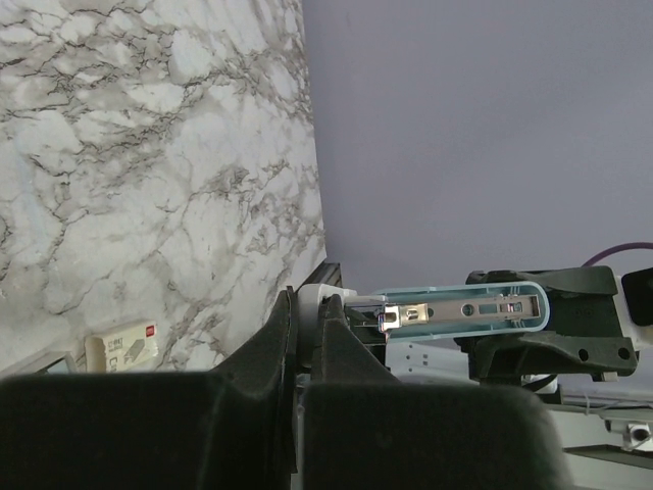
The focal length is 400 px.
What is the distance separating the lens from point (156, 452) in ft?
0.099

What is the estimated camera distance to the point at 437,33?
2.357ft

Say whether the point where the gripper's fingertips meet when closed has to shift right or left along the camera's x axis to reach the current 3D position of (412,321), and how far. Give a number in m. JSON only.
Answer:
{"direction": "right", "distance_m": 0.051}

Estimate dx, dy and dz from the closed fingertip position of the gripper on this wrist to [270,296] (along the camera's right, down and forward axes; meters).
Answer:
(-0.077, 0.048, 0.424)

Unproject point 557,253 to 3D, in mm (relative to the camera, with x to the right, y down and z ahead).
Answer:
(440, 7, 764)

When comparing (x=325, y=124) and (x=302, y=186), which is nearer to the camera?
(x=302, y=186)

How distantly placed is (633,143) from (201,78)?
70.4 centimetres

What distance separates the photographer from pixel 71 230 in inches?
10.56

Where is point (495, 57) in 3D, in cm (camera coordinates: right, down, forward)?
(29.5, -34.2, 70.4)

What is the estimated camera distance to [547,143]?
0.714 m

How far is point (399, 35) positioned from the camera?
28.91 inches

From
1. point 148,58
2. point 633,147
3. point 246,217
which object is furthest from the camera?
point 633,147

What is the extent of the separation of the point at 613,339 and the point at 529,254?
55.2 centimetres

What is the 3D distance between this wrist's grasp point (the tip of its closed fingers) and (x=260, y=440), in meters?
0.095

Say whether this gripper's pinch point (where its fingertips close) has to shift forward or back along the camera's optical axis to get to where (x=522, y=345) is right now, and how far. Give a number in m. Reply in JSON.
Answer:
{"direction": "forward", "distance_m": 0.100}

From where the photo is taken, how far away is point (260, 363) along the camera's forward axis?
8.1 centimetres

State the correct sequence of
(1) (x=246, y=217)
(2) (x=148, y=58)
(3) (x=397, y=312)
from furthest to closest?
(1) (x=246, y=217) → (2) (x=148, y=58) → (3) (x=397, y=312)

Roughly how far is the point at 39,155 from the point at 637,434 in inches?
30.69

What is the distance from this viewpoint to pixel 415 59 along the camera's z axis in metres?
0.739

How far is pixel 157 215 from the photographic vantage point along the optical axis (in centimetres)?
35.0

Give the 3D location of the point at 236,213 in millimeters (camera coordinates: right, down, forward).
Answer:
(-112, -43, 482)

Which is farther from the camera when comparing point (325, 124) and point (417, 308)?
point (325, 124)

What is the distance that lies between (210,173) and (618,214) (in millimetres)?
713

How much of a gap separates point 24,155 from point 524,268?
2.613 ft

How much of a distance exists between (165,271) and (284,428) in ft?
1.083

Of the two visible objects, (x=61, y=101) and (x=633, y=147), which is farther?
(x=633, y=147)

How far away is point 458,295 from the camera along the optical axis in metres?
0.228
